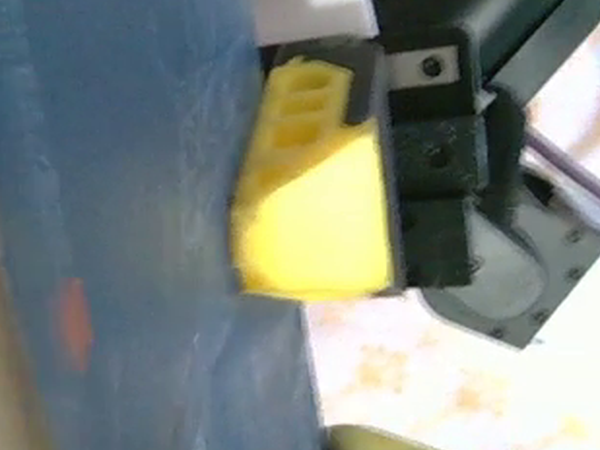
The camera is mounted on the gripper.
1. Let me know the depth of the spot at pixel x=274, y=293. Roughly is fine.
Approximately 6in.
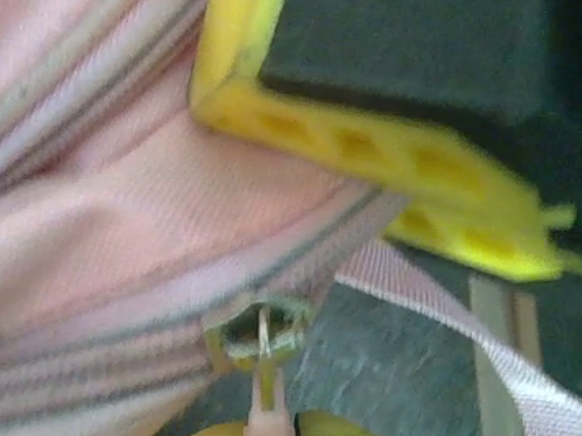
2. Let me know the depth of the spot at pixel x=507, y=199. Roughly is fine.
Approximately 3in.
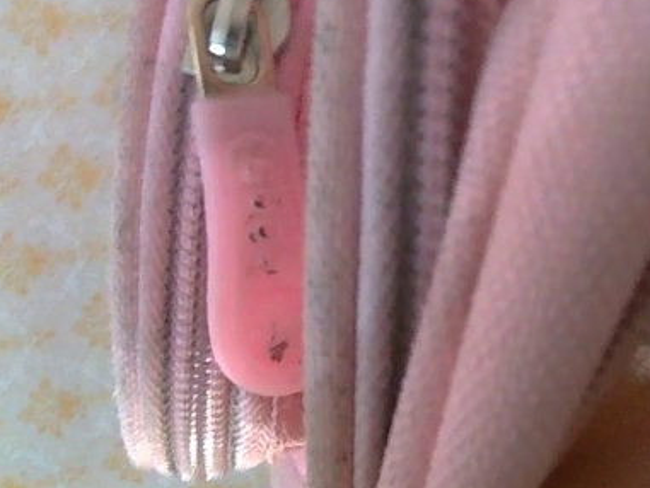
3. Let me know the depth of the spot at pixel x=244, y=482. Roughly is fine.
Approximately 29in.
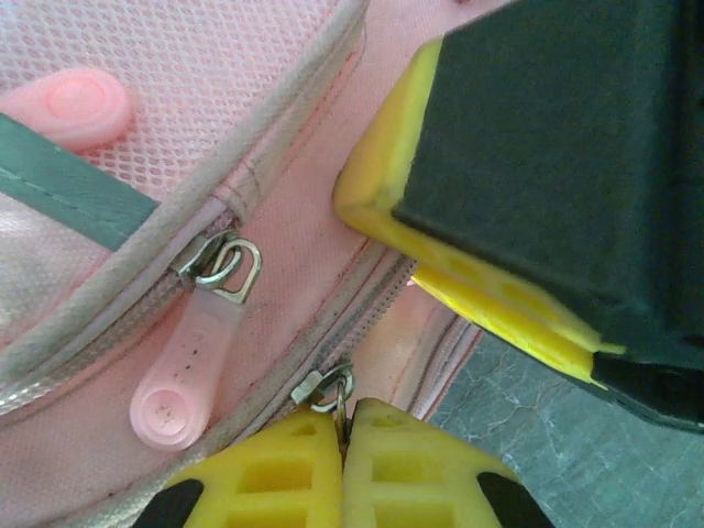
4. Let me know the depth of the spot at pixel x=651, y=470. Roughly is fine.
Approximately 8in.
